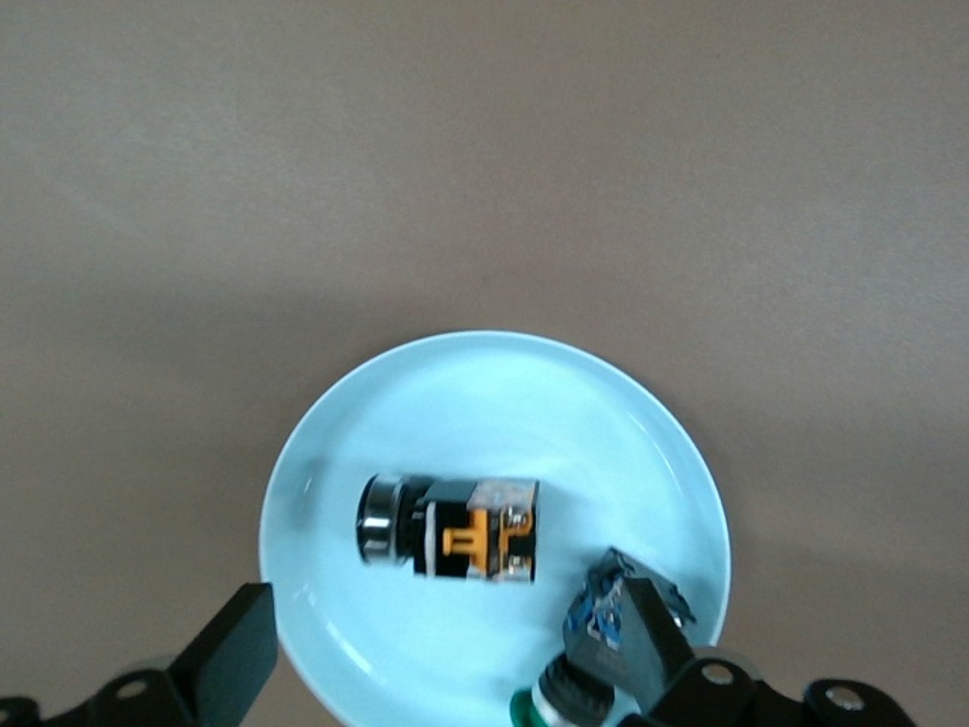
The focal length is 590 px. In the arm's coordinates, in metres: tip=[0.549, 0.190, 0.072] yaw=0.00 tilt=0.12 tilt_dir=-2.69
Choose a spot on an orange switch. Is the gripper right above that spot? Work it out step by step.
Orange switch: pixel (454, 527)
Spot straight below the gripper: (474, 527)
Error right in the image ≈ -0.008 m
Error up in the image ≈ -0.001 m
Image right, in the arm's axes = (cos(yaw), sin(yaw)) = (cos(0.00), sin(0.00)) = (1.000, 0.000)
Image up, in the arm's axes = (-sin(yaw), cos(yaw)) = (0.000, 1.000)
Move = error right × image right + error up × image up = -0.008 × (1.000, 0.000) + (-0.001) × (0.000, 1.000) = (-0.008, -0.001) m
New position = tip + move = (0.549, 0.190) + (-0.008, -0.001) = (0.541, 0.189) m
Length of the move = √((-0.008)² + (-0.001)²) = 0.008 m
Lined up (within 0.02 m)? 0.008 < 0.02, so yes
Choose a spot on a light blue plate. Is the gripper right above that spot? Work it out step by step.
Light blue plate: pixel (454, 394)
Spot straight below the gripper: (474, 527)
Error right in the image ≈ -0.012 m
Error up in the image ≈ 0.042 m
Image right, in the arm's axes = (cos(yaw), sin(yaw)) = (cos(0.00), sin(0.00)) = (1.000, 0.000)
Image up, in the arm's axes = (-sin(yaw), cos(yaw)) = (0.000, 1.000)
Move = error right × image right + error up × image up = -0.012 × (1.000, 0.000) + 0.042 × (0.000, 1.000) = (-0.012, 0.042) m
New position = tip + move = (0.549, 0.190) + (-0.012, 0.042) = (0.537, 0.232) m
Length of the move = √((-0.012)² + 0.042²) = 0.044 m
Lined up (within 0.02 m)? 0.044 ≥ 0.02, so no
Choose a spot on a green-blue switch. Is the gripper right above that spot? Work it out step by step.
Green-blue switch: pixel (577, 692)
Spot straight below the gripper: (474, 527)
Error right in the image ≈ 0.037 m
Error up in the image ≈ -0.067 m
Image right, in the arm's axes = (cos(yaw), sin(yaw)) = (cos(0.00), sin(0.00)) = (1.000, 0.000)
Image up, in the arm's axes = (-sin(yaw), cos(yaw)) = (0.000, 1.000)
Move = error right × image right + error up × image up = 0.037 × (1.000, 0.000) + (-0.067) × (0.000, 1.000) = (0.037, -0.067) m
New position = tip + move = (0.549, 0.190) + (0.037, -0.067) = (0.586, 0.123) m
Length of the move = √(0.037² + (-0.067)²) = 0.077 m
Lined up (within 0.02 m)? 0.077 ≥ 0.02, so no
